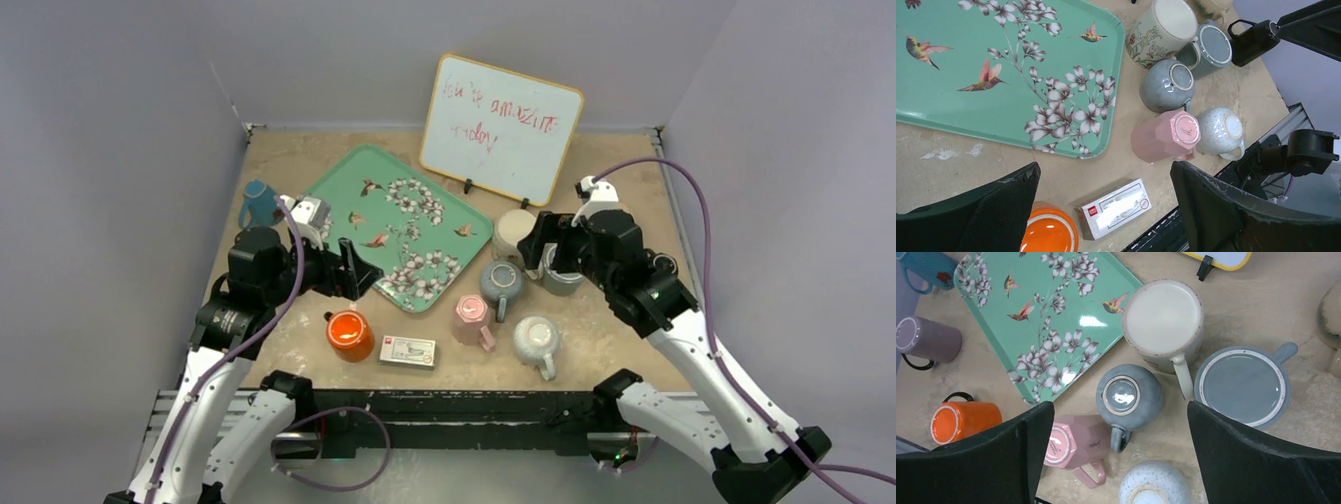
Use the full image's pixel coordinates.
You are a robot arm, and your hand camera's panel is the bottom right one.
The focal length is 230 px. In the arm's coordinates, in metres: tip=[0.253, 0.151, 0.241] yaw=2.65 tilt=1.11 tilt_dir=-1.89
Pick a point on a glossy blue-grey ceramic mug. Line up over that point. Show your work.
Glossy blue-grey ceramic mug: at (1125, 396)
Spot straight below the gripper: (1170, 416)
Error right in the image ~ -0.045 m
Error up in the image ~ 0.023 m
Image right, in the arm's axes = (cos(yaw), sin(yaw)) = (cos(2.65), sin(2.65)) = (-0.882, 0.472)
Image up, in the arm's axes = (-sin(yaw), cos(yaw)) = (-0.472, -0.882)
Move = error right * image right + error up * image up = -0.045 * (-0.882, 0.472) + 0.023 * (-0.472, -0.882) = (0.029, -0.042) m
Goal = tip + move = (0.253, 0.151) + (0.029, -0.042) = (0.282, 0.109) m
Length of the move = sqrt(0.029**2 + (-0.042)**2) = 0.051 m
Lined up before moving (within 0.02 m)? 0.051 >= 0.02, so no
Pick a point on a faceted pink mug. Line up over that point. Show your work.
Faceted pink mug: at (1077, 444)
Spot straight below the gripper: (1170, 416)
Error right in the image ~ -0.106 m
Error up in the image ~ -0.037 m
Image right, in the arm's axes = (cos(yaw), sin(yaw)) = (cos(2.65), sin(2.65)) = (-0.882, 0.472)
Image up, in the arm's axes = (-sin(yaw), cos(yaw)) = (-0.472, -0.882)
Move = error right * image right + error up * image up = -0.106 * (-0.882, 0.472) + (-0.037) * (-0.472, -0.882) = (0.111, -0.017) m
Goal = tip + move = (0.253, 0.151) + (0.111, -0.017) = (0.364, 0.134) m
Length of the move = sqrt(0.111**2 + (-0.017)**2) = 0.112 m
Lined up before moving (within 0.02 m)? 0.112 >= 0.02, so no
